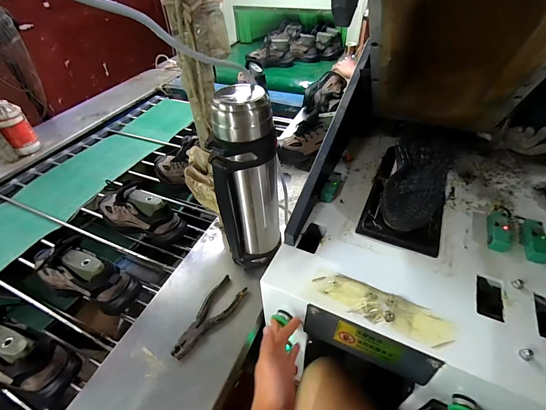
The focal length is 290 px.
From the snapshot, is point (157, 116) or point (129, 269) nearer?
point (129, 269)

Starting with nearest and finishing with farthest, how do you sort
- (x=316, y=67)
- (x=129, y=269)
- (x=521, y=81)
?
(x=521, y=81)
(x=129, y=269)
(x=316, y=67)

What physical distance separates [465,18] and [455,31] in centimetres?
3.7

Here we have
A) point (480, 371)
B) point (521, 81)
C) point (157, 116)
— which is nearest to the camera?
point (480, 371)

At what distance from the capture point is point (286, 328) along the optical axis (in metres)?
0.46

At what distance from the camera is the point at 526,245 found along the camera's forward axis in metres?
0.52

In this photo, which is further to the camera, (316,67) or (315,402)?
(316,67)

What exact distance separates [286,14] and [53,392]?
235.3 cm

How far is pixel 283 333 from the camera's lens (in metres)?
0.45

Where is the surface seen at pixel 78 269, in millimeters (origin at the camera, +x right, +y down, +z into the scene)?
(-418, 138, 621)

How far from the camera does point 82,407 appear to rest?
51.4 centimetres

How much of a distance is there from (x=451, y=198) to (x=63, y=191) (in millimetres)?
1243

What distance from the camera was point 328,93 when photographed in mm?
1294

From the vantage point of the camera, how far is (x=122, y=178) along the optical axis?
1111 mm

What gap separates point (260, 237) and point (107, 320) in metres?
0.92

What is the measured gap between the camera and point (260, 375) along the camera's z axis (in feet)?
1.30

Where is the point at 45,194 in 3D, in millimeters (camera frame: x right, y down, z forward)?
(-836, -37, 1058)

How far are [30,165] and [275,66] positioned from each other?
4.724 ft

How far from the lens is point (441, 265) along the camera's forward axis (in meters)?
0.52

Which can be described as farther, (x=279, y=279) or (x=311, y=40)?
(x=311, y=40)

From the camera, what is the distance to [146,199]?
0.76 meters

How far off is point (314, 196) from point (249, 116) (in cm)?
25.4

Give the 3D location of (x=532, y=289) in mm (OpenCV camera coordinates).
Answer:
(431, 141, 479)
